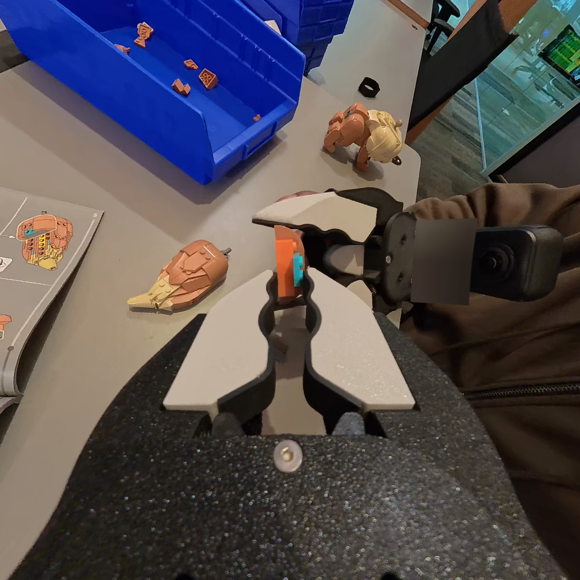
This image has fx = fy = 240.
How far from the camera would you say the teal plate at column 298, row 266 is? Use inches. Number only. 5.1
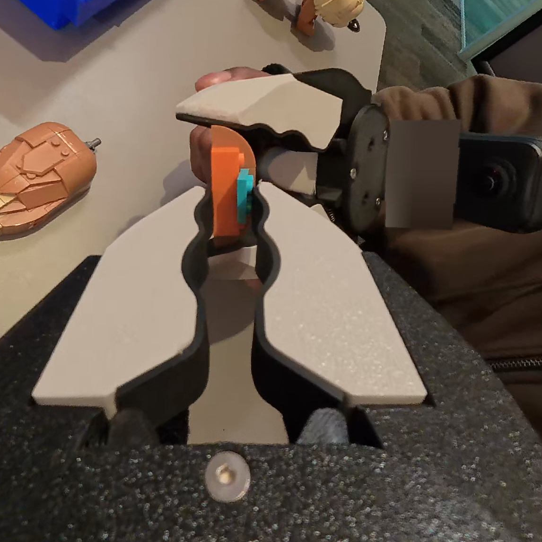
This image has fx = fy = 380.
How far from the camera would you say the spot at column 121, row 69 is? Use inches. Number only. 11.1
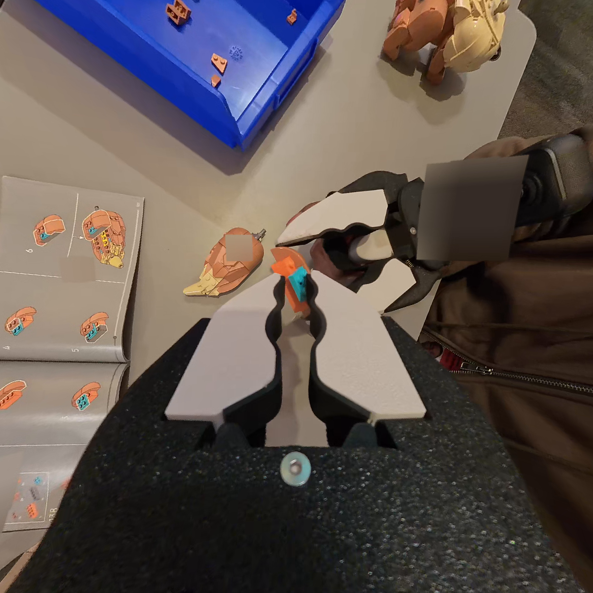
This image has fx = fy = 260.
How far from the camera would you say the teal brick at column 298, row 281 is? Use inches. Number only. 5.5
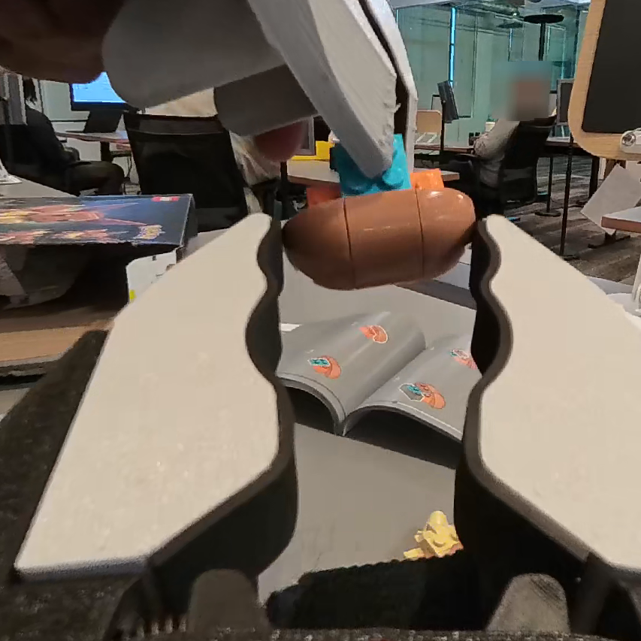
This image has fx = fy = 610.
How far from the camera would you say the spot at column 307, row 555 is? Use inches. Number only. 10.8
